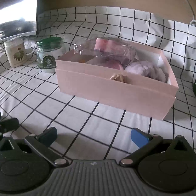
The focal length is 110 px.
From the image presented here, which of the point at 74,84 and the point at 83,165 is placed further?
the point at 74,84

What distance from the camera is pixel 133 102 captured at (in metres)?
0.169

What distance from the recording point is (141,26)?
26.7cm

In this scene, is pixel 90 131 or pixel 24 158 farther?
pixel 90 131

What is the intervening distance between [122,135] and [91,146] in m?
0.046

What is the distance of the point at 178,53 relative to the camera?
0.255 m

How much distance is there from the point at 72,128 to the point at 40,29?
482 millimetres

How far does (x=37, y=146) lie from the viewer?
6.6 cm

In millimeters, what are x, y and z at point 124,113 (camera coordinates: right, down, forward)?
(43, 25, 181)

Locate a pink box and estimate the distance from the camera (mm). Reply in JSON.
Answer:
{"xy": [116, 92], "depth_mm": 168}

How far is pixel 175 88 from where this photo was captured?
128mm

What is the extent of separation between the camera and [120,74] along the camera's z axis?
0.148m

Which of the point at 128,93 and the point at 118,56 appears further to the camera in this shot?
the point at 118,56

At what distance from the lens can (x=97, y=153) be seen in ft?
0.431

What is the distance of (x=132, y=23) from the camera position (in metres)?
0.276

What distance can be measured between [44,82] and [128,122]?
0.199m

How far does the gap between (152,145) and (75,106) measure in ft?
0.466

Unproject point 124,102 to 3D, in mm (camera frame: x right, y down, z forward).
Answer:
(42, 8, 176)
